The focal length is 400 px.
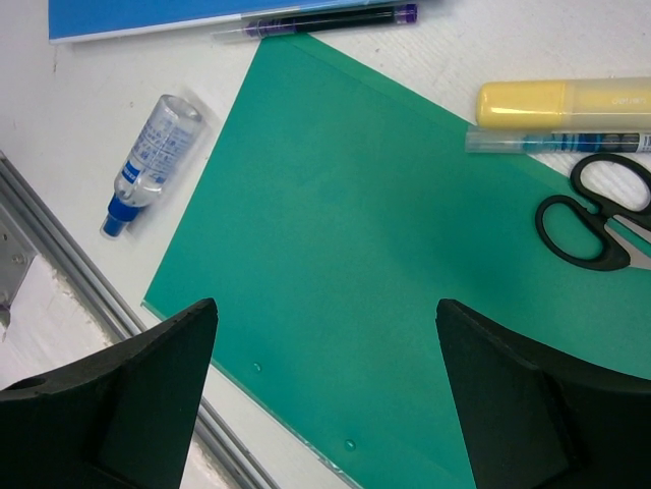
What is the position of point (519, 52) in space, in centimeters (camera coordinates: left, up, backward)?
(-10.1, 10.4, -21.2)

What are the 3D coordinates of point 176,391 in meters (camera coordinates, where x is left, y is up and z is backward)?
(0.043, -0.040, -0.110)

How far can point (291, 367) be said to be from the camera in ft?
0.951

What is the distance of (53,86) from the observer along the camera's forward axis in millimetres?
354

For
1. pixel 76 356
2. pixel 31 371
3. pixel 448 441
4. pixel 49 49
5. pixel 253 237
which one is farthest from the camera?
pixel 31 371

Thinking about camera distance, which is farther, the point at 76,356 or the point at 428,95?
the point at 76,356

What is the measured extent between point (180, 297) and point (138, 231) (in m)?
0.071

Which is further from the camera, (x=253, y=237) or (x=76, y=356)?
(x=76, y=356)

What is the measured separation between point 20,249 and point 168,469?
1.314ft

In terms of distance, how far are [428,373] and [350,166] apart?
0.141 metres

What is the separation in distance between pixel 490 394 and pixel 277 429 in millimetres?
252

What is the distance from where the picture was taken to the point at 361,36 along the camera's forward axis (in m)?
0.243

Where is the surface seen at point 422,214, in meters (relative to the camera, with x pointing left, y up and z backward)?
(-0.056, 0.020, -0.243)

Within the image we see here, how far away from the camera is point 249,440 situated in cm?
32.8

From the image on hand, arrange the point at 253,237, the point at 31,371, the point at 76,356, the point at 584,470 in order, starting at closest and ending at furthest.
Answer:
the point at 584,470 < the point at 253,237 < the point at 76,356 < the point at 31,371

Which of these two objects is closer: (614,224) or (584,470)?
(584,470)

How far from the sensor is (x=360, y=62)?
24.6 centimetres

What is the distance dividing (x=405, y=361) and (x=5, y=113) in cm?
43.6

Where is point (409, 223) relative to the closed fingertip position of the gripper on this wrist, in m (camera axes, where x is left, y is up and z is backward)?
(-0.050, 0.038, -0.098)

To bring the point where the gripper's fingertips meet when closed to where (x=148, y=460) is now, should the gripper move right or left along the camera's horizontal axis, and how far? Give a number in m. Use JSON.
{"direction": "left", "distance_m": 0.041}

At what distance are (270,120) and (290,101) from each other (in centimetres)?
2.0

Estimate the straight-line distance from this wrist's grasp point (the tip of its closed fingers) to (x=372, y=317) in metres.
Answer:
0.121

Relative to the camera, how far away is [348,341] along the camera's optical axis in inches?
10.71

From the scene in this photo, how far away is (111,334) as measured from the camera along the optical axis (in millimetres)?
371

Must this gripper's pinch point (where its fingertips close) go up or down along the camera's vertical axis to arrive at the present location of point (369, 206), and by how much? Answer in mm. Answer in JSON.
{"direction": "up", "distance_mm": 49}

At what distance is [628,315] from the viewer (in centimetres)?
20.9

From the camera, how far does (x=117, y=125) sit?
0.331m
